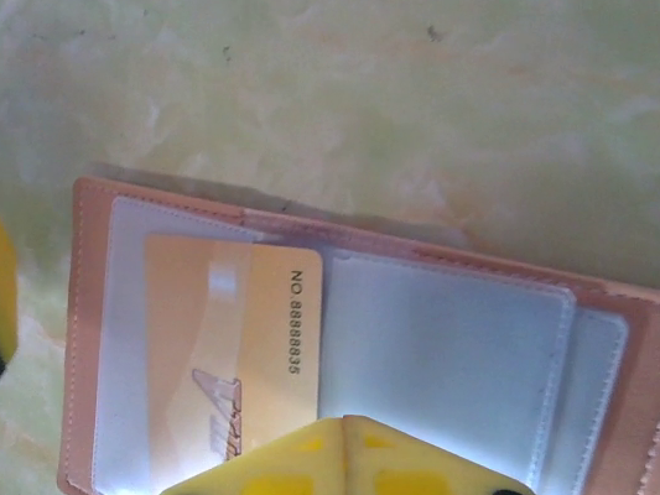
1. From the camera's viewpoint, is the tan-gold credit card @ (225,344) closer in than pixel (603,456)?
no
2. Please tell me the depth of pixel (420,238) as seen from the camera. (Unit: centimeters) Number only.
11.2
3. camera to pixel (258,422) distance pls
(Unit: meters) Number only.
0.130
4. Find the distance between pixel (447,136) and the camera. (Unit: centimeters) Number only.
10.8
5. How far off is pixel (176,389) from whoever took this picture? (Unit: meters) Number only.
0.139
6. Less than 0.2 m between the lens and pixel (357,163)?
yes
